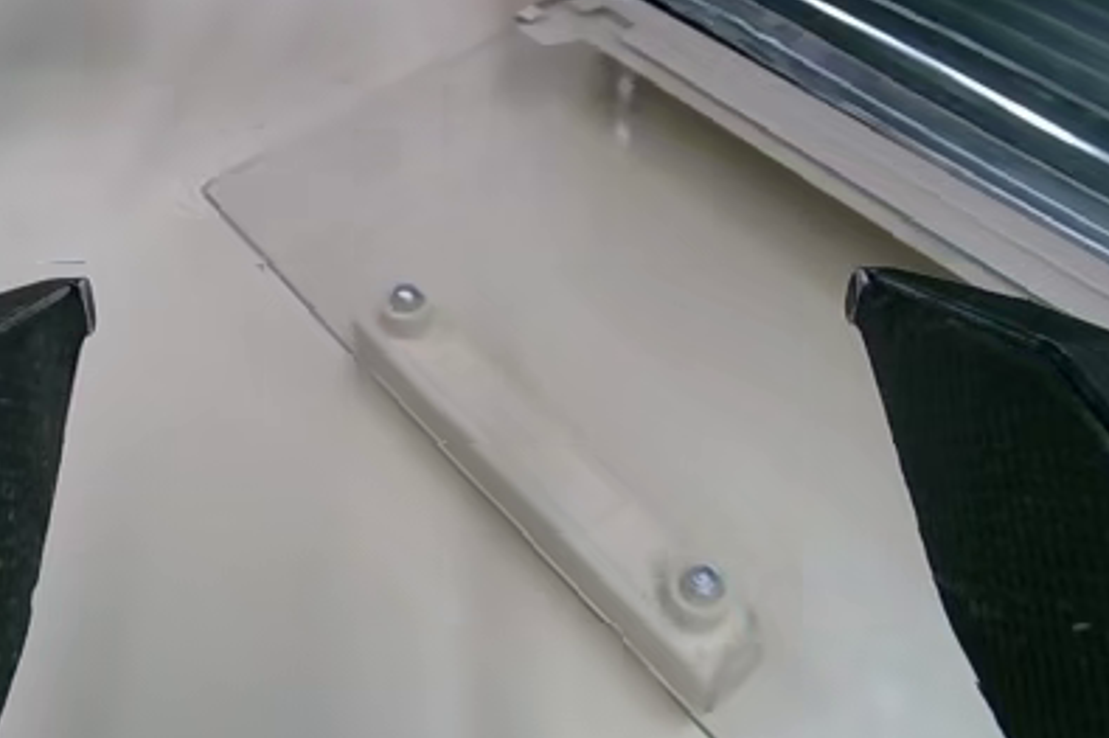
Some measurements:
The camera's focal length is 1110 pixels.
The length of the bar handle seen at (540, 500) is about 11.9 centimeters.
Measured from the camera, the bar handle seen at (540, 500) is 24.9 centimeters away.
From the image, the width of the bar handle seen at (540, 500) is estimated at 2.3 centimeters.
